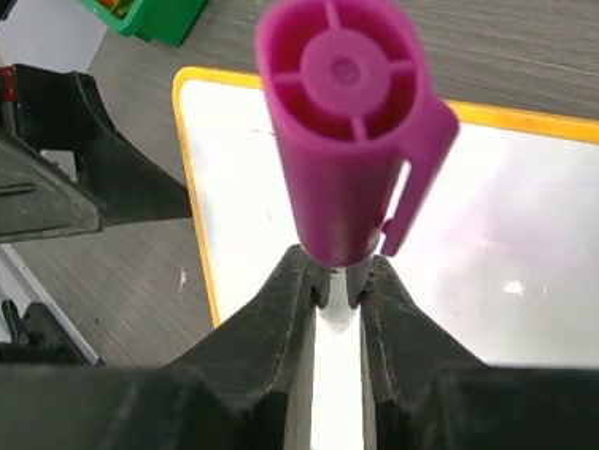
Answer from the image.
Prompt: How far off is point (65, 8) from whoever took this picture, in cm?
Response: The camera is 73.1 centimetres from point (65, 8).

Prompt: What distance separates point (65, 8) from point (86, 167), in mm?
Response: 424 millimetres

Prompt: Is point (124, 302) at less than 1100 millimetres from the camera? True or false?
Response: True

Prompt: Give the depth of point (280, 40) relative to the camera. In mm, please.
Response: Around 61 millimetres.

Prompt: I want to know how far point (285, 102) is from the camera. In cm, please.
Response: Roughly 5.9 centimetres.

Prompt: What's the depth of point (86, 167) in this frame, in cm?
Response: Somewhere near 39.4 centimetres.

